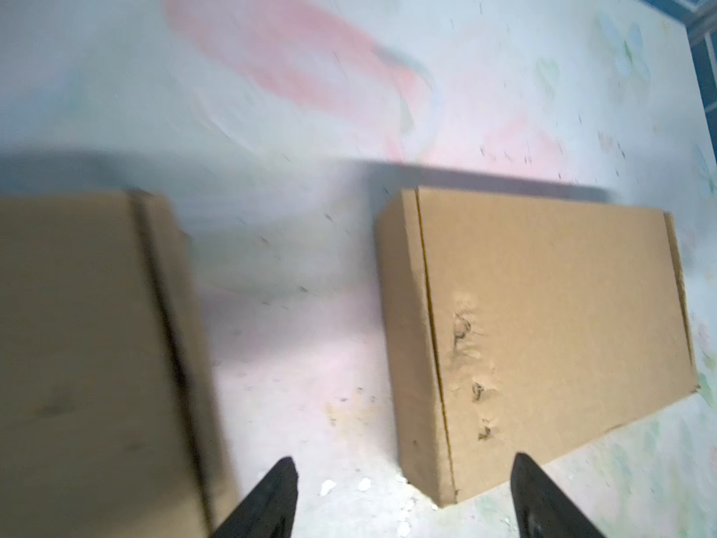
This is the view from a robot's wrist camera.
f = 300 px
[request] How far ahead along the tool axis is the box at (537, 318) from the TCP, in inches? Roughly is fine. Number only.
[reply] 4
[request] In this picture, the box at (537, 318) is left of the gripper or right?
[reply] right
